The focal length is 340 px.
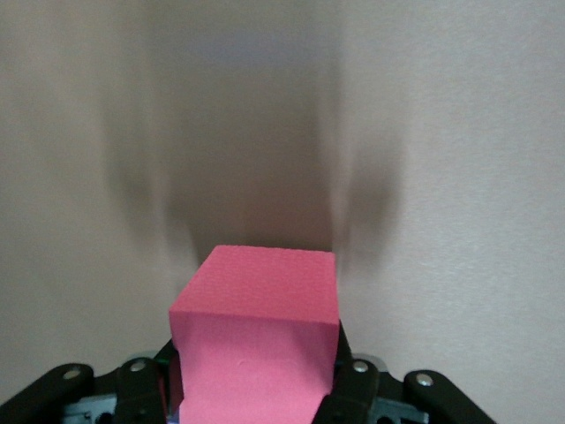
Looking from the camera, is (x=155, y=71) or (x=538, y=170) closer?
(x=538, y=170)

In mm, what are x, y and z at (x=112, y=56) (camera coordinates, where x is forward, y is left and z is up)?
(167, 85, 78)

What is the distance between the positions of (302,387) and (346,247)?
0.070m

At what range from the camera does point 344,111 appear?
151 mm

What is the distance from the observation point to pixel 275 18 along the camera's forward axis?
0.147 metres

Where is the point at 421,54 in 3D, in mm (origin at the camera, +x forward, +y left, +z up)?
(138, -56, 66)

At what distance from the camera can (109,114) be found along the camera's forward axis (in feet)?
0.580

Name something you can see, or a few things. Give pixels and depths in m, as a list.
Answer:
- red block [255, 336]: 0.117 m

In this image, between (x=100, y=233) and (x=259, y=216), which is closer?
(x=259, y=216)

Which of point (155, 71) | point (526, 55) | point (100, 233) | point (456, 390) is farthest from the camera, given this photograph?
point (100, 233)

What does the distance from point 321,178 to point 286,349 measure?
0.079 meters

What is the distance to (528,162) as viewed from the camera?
0.141 m

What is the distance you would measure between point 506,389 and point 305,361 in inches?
4.86

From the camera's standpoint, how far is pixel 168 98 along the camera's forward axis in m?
0.167

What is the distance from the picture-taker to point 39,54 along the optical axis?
0.576ft

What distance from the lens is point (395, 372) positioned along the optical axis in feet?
0.601

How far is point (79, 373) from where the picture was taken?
106mm

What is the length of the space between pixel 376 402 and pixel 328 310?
0.105 feet
